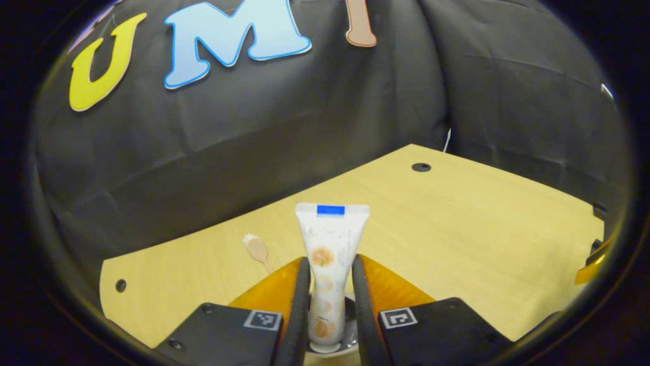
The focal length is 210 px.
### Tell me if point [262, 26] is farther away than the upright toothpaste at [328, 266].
Yep

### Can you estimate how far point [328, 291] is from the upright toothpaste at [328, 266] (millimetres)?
They're about 20mm apart.

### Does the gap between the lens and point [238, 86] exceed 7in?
Yep

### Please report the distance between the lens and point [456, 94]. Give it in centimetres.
70.9cm from the camera.

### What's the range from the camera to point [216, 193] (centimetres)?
It's roughly 48.8cm from the lens.

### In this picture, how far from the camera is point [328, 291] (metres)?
About 0.112m.

